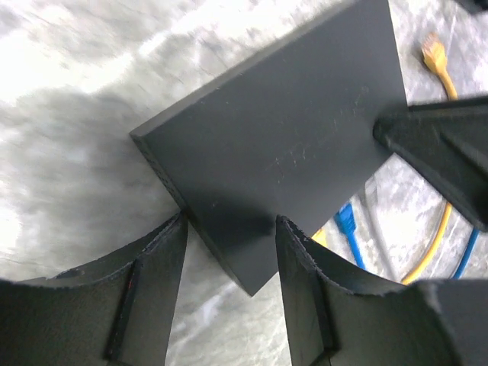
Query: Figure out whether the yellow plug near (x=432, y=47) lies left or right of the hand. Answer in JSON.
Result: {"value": "right"}
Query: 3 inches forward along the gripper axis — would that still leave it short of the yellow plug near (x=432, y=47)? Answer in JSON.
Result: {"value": true}
